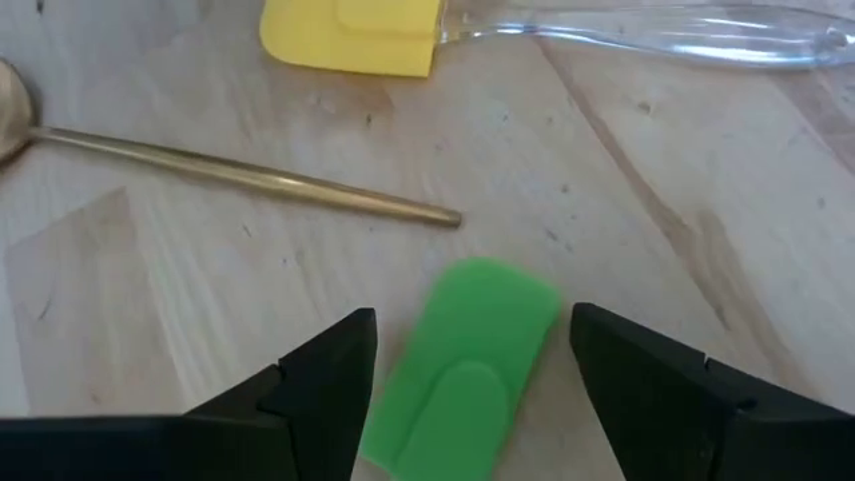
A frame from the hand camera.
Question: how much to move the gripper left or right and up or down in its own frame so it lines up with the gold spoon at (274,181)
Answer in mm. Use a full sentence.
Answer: The alignment correction needed for the gold spoon at (274,181) in the end effector's frame is 55 millimeters left and 30 millimeters up.

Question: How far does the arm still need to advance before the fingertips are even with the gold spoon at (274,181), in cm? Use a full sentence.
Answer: The along-axis distance from the fingertips to the gold spoon at (274,181) works out to 2.6 centimeters.

